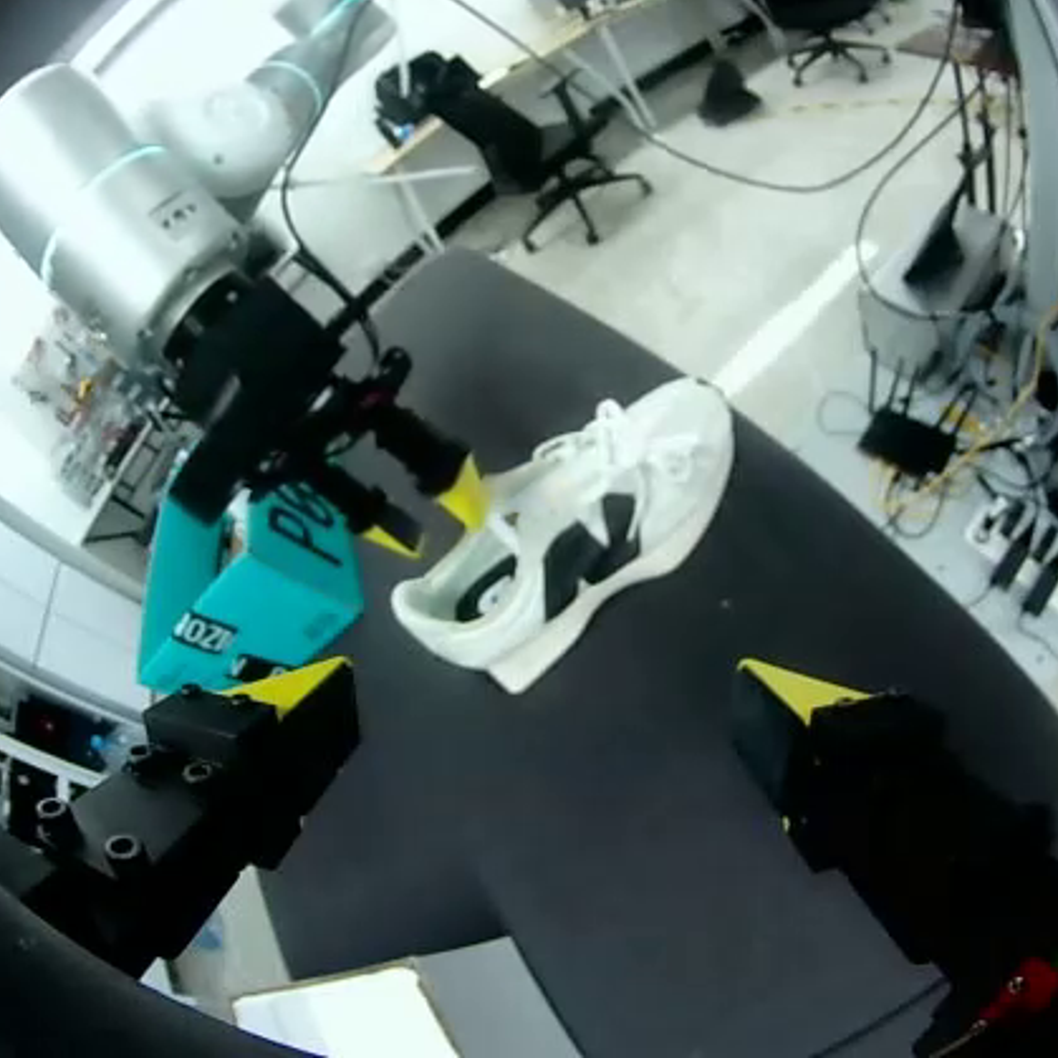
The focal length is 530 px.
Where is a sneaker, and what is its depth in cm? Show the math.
Position in the image: (584, 523)
Endpoints: (427, 649), (726, 404)
Size in the image = sqrt((726 - 427)^2 + (649 - 404)^2) = 387 px
Actual size ≈ 28.3 cm
Depth = focal length * actual size / size in the image = 530 * 28.3 / 387 = 38.8 cm
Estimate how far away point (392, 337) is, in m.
0.882
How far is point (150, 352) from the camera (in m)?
0.206
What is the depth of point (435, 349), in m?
0.766
